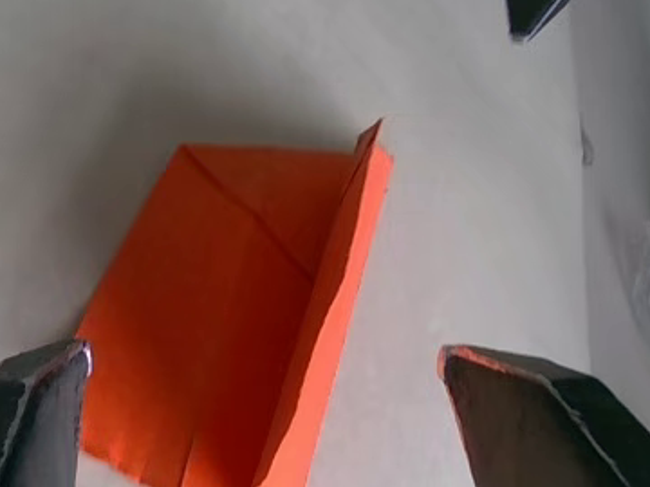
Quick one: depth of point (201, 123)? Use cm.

approx. 18.4 centimeters

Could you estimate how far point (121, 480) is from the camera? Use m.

approx. 0.137 meters

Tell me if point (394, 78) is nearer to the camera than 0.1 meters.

no

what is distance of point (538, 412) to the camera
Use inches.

approx. 3.2 inches

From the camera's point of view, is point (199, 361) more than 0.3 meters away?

no

